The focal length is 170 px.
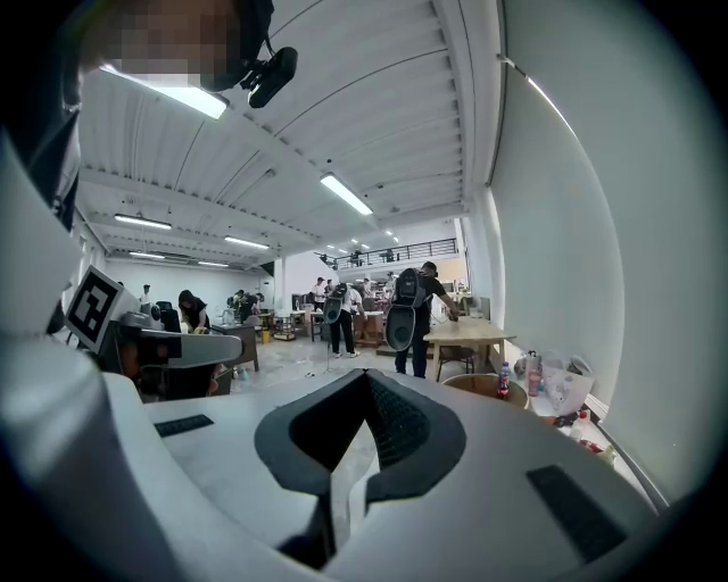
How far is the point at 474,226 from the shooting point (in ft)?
8.316

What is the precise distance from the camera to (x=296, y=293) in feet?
15.820

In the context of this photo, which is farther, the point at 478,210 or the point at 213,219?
the point at 213,219

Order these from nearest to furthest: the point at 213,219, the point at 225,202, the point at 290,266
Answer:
1. the point at 225,202
2. the point at 213,219
3. the point at 290,266

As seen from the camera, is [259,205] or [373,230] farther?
[373,230]

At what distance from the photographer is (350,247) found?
4967 millimetres

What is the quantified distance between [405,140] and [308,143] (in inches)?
43.20

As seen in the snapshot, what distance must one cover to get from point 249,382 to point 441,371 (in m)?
2.712

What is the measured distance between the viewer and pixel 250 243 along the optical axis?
3848 millimetres

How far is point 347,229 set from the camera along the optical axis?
411.9 centimetres

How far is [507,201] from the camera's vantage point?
1.356m

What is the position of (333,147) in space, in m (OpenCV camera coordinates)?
(-0.357, -1.618, 1.663)

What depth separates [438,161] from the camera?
191.0cm

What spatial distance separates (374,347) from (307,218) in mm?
3168

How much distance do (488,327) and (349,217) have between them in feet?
10.724

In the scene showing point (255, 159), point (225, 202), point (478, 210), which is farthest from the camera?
point (225, 202)

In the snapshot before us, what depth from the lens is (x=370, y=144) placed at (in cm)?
166.1

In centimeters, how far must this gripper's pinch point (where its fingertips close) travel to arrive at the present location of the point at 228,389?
142.3

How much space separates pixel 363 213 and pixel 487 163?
6.268ft

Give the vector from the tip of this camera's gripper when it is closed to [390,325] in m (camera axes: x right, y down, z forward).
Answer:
(0.276, 0.355, 1.627)

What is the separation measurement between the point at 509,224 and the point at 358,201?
76.13 inches

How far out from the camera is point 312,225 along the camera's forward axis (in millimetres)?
3876

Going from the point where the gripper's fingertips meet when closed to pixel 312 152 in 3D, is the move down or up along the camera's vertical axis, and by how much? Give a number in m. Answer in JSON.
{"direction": "up", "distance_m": 1.658}

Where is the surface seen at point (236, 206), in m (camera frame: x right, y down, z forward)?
(-2.392, -1.489, 2.591)

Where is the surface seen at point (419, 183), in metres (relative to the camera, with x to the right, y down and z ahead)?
(0.866, -1.632, 2.428)

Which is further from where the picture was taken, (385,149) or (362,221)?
(362,221)

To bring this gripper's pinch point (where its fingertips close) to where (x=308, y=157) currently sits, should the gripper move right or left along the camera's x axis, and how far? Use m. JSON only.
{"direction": "left", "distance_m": 0.683}
